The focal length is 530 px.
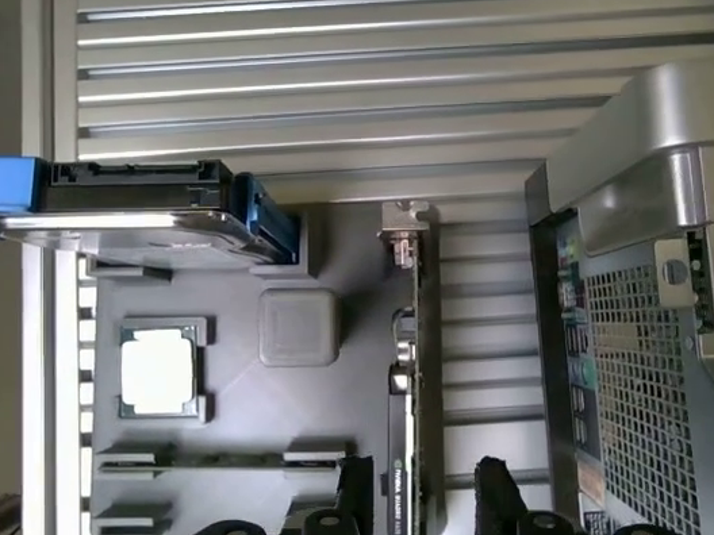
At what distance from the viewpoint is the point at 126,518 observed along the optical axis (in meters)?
0.310

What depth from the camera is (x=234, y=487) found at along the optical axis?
0.329m

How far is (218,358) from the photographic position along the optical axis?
13.29 inches

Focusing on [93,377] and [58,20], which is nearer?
[93,377]

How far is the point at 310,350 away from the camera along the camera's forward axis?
0.195 meters

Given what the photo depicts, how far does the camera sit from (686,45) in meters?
0.349

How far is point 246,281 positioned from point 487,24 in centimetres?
23.6

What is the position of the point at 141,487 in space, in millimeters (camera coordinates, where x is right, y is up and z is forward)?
(-133, -136, 331)

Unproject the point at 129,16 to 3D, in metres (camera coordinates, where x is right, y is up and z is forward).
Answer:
(-0.158, 0.174, 0.375)

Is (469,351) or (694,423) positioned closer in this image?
(694,423)

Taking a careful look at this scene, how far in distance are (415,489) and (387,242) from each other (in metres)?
0.131

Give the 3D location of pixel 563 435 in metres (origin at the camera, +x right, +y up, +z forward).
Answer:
(0.124, -0.101, 0.311)

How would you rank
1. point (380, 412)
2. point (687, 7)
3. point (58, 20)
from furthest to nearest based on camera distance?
point (58, 20)
point (687, 7)
point (380, 412)

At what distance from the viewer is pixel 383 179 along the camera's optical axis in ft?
1.148

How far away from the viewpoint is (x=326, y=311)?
0.196 meters

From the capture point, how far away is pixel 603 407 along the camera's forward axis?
26.7cm

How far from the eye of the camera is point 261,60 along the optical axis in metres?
0.365

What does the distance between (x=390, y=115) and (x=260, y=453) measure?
0.233 meters

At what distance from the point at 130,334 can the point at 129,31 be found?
0.683 ft

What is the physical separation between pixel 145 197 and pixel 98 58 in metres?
0.236

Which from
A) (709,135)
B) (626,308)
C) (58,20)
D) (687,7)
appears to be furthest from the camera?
(58,20)

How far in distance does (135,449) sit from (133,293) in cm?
9.6

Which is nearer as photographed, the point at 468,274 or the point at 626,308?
the point at 626,308
